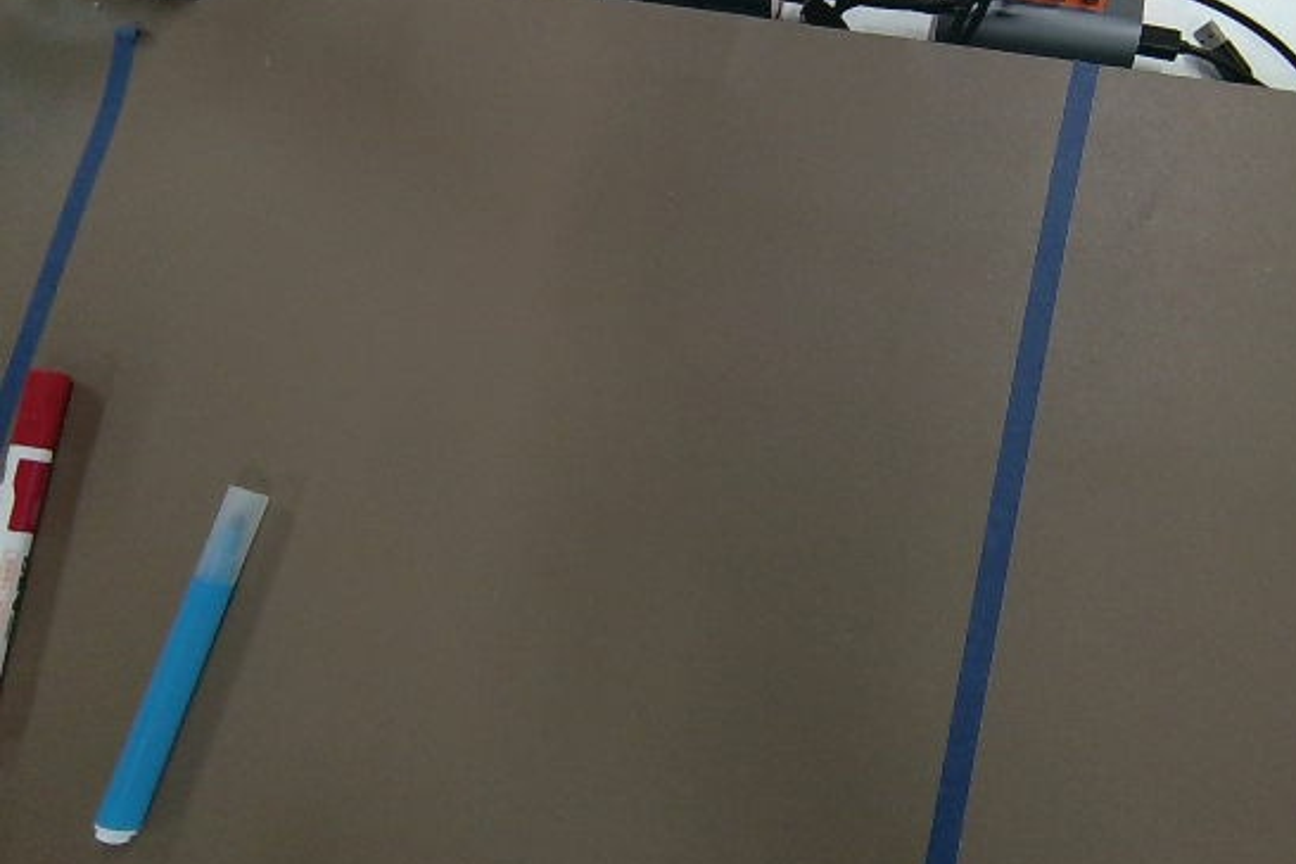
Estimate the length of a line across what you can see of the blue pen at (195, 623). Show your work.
Actual size ~ 13.2 cm
Edges: (111, 843), (247, 491)
Apparent size = sqrt((247 - 111)**2 + (843 - 491)**2) = 377 px
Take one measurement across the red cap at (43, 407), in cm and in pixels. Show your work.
Actual size ~ 2.9 cm
Edges: (34, 446), (52, 374)
Apparent size = sqrt((52 - 34)**2 + (446 - 374)**2) = 74 px
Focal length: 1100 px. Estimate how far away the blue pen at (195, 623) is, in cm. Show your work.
Depth = focal length * actual size / apparent size = 1100 * 13.2 / 377 = 38.5 cm
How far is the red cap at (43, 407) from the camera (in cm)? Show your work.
Depth = focal length * actual size / apparent size = 1100 * 2.9 / 74 = 43.1 cm
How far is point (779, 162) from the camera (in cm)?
43.7
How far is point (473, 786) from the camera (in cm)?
39.5
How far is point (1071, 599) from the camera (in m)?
0.389
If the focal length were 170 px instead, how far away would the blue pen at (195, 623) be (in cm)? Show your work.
Depth = focal length * actual size / apparent size = 170 * 13.2 / 377 = 6.0 cm
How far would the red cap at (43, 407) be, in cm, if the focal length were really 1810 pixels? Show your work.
Depth = focal length * actual size / apparent size = 1810 * 2.9 / 74 = 70.9 cm
